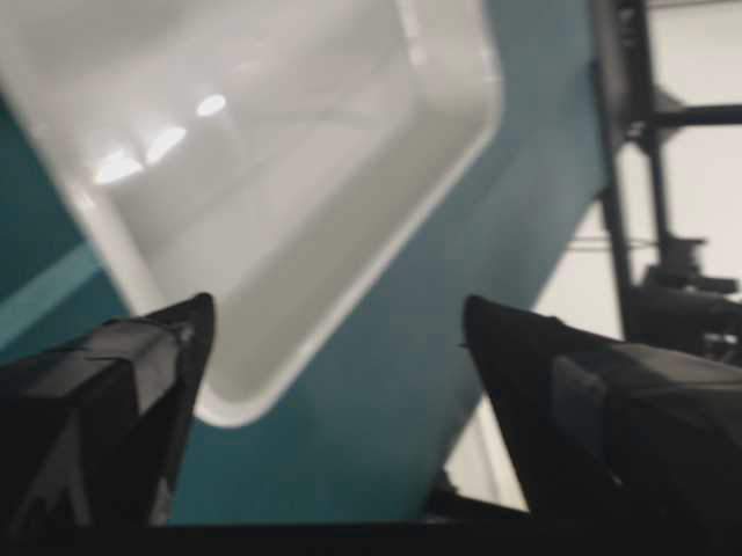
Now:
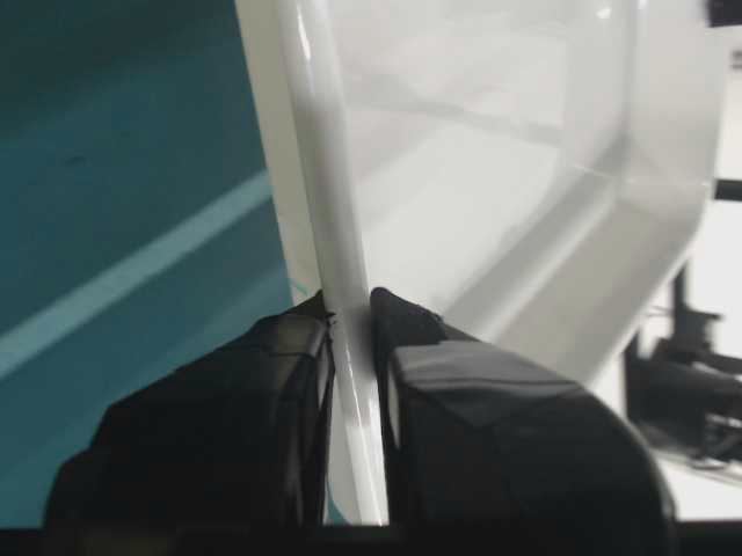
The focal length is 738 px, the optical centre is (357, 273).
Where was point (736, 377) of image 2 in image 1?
[728, 296]
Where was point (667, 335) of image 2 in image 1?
[656, 263]
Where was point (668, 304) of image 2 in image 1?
[653, 234]
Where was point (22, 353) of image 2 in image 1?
[80, 273]
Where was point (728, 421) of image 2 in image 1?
[725, 337]
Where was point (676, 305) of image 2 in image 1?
[660, 234]
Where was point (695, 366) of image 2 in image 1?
[686, 289]
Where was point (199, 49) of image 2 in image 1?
out of view
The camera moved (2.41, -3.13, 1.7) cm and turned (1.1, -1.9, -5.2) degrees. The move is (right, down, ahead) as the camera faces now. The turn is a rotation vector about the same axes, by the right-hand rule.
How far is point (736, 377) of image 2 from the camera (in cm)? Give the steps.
In image 1: (728, 296)
Lens distortion: small
Without the rotation = (728, 296) rotated by (-1.1, 1.9, 5.2) degrees = (755, 346)
Parallax in y = 346 - 377 = -31 px
Pixels from centre = 346 - 273 = 73 px
Depth = (focal length · move down - pixels from centre · move ahead) / parallax = (738 · (-3.13) - 73 · 1.7) / (-31) = (-2309.94 - 124.1) / (-31) = -2434.04 / (-31) = 78.5 cm
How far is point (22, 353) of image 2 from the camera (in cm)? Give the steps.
In image 1: (80, 273)
Lens distortion: small
Without the rotation = (80, 273) rotated by (-1.1, 1.9, 5.2) degrees = (108, 263)
Parallax in y = 263 - 353 = -90 px
Pixels from centre = 263 - 273 = -10 px
Depth = (focal length · move down - pixels from centre · move ahead) / parallax = (738 · (-3.13) - (-10) · 1.7) / (-90) = (-2309.94 - (-17)) / (-90) = -2292.94 / (-90) = 25.5 cm
